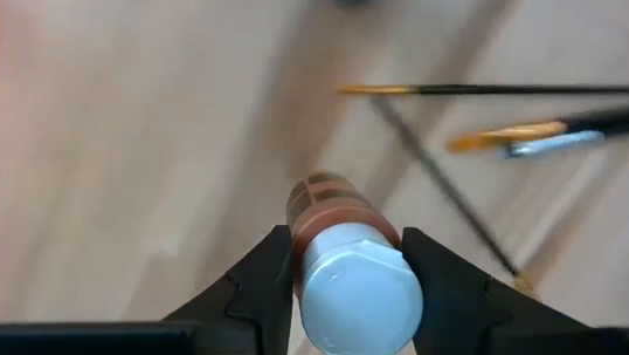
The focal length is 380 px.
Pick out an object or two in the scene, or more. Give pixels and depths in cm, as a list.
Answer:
- small brown bottle (338, 211): 10.2 cm

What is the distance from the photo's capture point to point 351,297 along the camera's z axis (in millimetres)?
81

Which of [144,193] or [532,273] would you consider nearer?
[144,193]

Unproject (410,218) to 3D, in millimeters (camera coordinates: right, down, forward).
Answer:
(52, 22, 204)

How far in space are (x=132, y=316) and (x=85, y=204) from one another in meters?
0.070

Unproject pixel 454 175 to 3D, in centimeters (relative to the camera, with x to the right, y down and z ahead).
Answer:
(7.3, -0.1, 19.8)

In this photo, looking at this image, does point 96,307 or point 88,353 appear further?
point 96,307

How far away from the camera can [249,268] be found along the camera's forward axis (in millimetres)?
78

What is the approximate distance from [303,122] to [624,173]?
0.174 metres

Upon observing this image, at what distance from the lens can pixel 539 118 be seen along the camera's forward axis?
19.2cm

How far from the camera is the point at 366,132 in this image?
7.53 inches

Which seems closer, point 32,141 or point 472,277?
point 472,277

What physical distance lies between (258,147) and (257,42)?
1.94 inches

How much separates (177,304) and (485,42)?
212mm

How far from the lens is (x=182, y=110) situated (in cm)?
18.5

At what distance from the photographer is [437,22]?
0.586 ft

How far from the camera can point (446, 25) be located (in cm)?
17.9

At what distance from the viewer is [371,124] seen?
19.0cm
